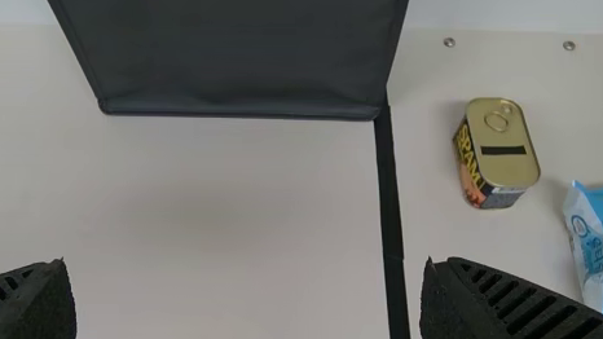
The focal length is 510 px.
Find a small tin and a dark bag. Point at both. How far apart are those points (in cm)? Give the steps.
Small tin: pixel (494, 150), depth ≈ 47.0 cm
Dark bag: pixel (184, 22), depth ≈ 43.8 cm
Difference across the image ≈ 30.1 cm
Depth difference = 47.0 - 43.8 = 3.2 cm
Straight-line distance = √(difference across the image² + depth difference²) = √(30.1² + 3.2²) = 30.3 cm
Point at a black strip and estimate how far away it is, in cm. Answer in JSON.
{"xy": [384, 157], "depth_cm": 52.3}
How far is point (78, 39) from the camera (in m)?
0.46
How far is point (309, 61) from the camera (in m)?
0.47
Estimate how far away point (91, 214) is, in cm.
49.0
